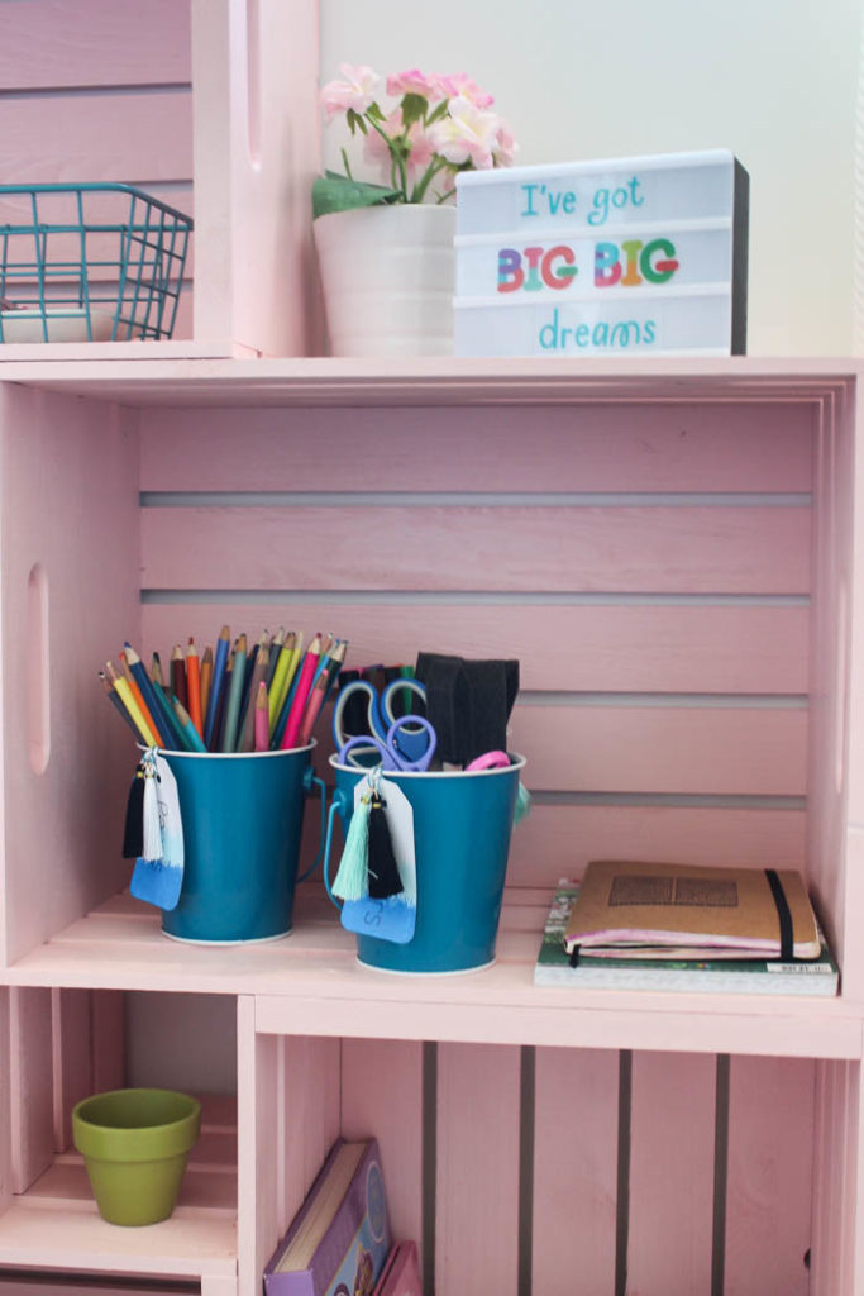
Along the viewing direction, how far away is the point at column 434, row 809?
A. 1.51 meters
B. 1.03 meters

A. 1.51 meters

distance from camera to the bunch of colored pencils located at column 228, row 694?
A. 1.63 meters
B. 3.42 meters
C. 0.77 meters

A. 1.63 meters

What depth would a depth sensor at the camera report for the cork covered notebook located at column 692, row 911?
A. 1.55 meters
B. 3.24 meters

A. 1.55 meters

What distance is the teal metal bucket located at column 445, row 865 from the camera at?
A. 3.14 meters
B. 2.18 meters
C. 1.06 meters
D. 1.52 meters

D. 1.52 meters

